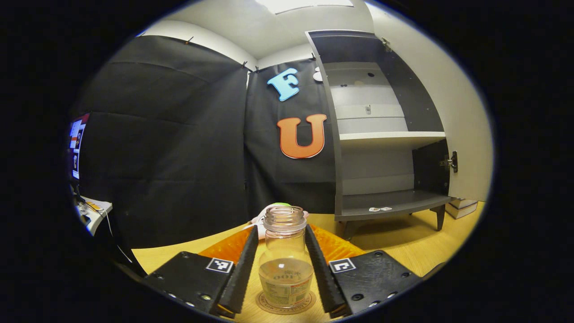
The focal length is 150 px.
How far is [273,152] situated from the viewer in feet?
2.793

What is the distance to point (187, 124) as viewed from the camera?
2.049 feet

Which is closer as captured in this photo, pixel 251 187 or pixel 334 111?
pixel 334 111

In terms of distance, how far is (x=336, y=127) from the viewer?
29.8cm

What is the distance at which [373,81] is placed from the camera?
512 mm

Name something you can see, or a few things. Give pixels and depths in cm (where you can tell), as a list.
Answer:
- table (417, 242)
- open cabinet (381, 134): 25.5 cm
- bottle (285, 260)

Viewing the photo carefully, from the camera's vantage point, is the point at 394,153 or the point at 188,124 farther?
the point at 188,124

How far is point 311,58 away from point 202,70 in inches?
34.37

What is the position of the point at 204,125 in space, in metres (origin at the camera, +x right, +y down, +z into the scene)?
(-0.466, -0.234, 0.699)

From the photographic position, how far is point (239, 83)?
90.4cm

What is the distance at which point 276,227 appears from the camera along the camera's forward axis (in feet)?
0.365

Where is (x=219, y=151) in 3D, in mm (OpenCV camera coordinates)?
(-385, -69, 759)

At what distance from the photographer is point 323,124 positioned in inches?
29.75

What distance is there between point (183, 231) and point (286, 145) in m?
0.821

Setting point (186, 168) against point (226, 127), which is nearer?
point (186, 168)

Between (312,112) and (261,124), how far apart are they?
0.338 meters

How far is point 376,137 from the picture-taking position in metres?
0.260

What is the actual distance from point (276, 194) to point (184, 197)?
1.708 feet
